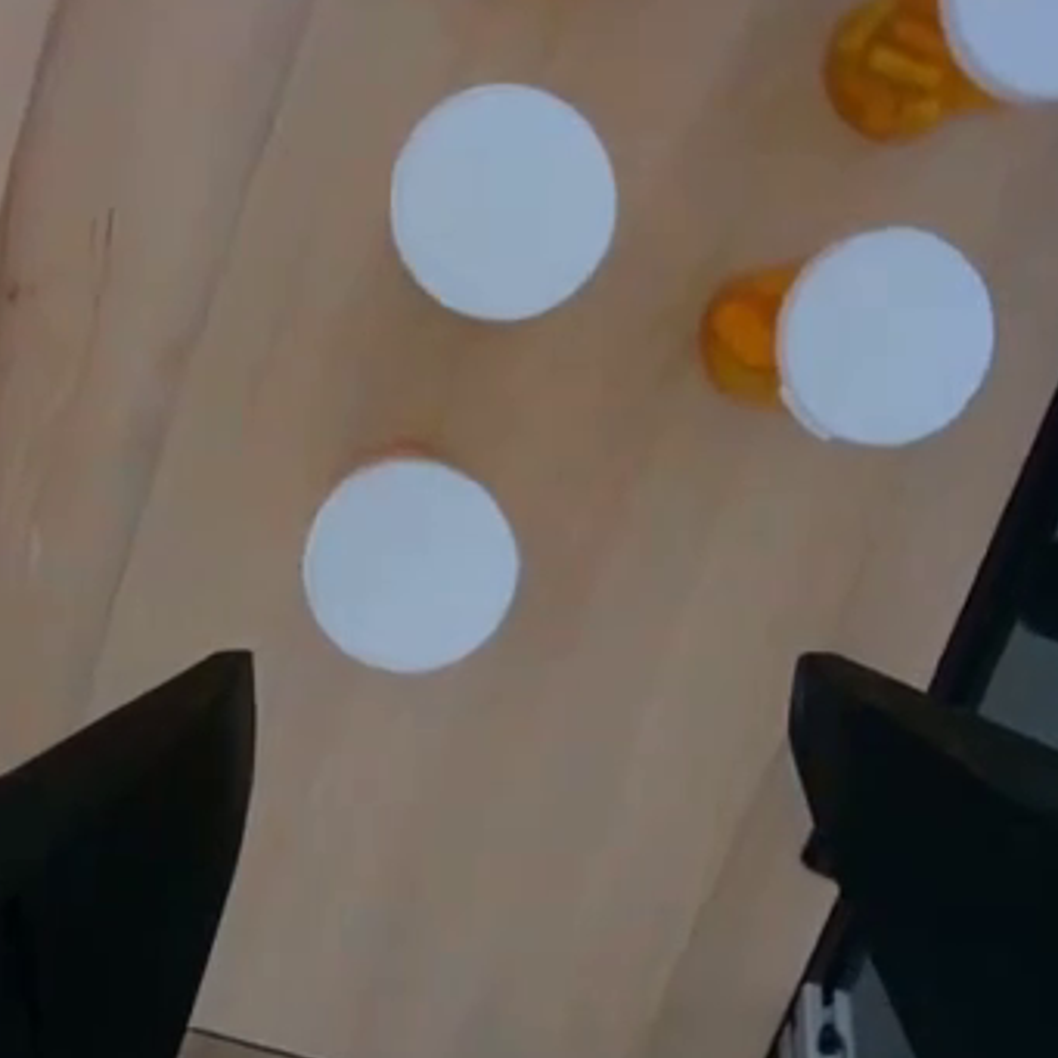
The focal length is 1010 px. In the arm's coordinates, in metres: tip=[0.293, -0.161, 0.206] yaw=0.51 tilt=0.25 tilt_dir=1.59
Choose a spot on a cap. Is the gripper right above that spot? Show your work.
Cap: at (414, 566)
Spot straight below the gripper: (440, 555)
Gap right in the picture: about -0.005 m
Gap up in the picture: about -0.002 m
Picture right, in the arm's axes = (cos(yaw), sin(yaw)) = (cos(0.51), sin(0.51)) = (0.873, 0.488)
Picture up, in the arm's axes = (-sin(yaw), cos(yaw)) = (-0.488, 0.873)
Move = gap right * picture right + gap up * picture up = -0.005 * (0.873, 0.488) + (-0.002) * (-0.488, 0.873) = (-0.003, -0.004) m
New position = tip + move = (0.293, -0.161) + (-0.003, -0.004) = (0.290, -0.165) m
Length of the move = sqrt((-0.003)^2 + (-0.004)^2) = 0.005 m
Lined up (within 0.02 m)? 0.005 < 0.02, so yes
